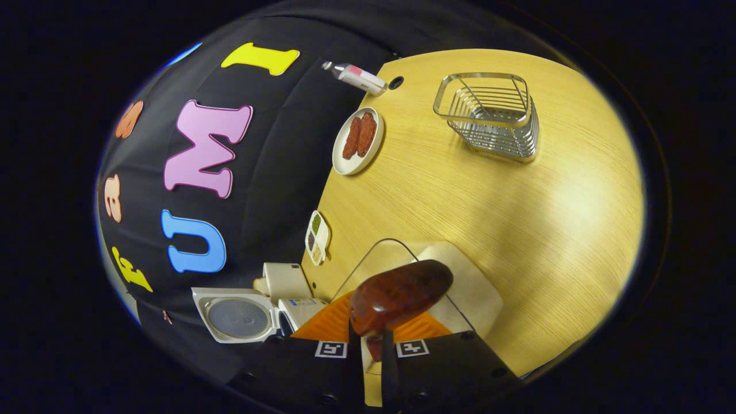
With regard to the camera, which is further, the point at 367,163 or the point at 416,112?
the point at 367,163

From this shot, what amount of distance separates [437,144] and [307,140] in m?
0.480

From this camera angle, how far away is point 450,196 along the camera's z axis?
9.65 inches

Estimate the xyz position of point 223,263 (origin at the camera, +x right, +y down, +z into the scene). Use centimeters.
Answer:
(-60.7, 24.5, 55.6)

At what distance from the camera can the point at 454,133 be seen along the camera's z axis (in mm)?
244

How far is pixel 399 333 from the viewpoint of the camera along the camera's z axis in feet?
0.249

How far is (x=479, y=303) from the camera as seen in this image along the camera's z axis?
6.66 inches

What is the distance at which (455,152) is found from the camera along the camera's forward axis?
0.797 feet

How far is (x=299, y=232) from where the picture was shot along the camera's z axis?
70.8cm

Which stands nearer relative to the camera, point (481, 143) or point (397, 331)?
point (397, 331)

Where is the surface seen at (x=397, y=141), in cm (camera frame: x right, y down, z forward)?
(5.8, -16.4, 35.3)

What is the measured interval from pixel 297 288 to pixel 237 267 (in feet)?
1.080

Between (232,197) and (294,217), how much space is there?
0.262 metres

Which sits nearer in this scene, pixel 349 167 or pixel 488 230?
pixel 488 230

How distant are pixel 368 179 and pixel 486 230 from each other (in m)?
0.284

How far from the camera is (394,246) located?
31.8 centimetres

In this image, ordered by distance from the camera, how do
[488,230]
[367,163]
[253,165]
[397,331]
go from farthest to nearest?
[253,165] → [367,163] → [488,230] → [397,331]

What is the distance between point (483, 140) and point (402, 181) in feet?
0.578

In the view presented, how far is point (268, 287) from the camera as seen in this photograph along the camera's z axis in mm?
479

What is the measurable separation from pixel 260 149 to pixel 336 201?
1.128 ft

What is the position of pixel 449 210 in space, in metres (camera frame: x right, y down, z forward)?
(0.114, -0.002, 0.242)

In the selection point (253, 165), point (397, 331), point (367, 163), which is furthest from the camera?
point (253, 165)

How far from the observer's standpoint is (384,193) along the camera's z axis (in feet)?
1.178
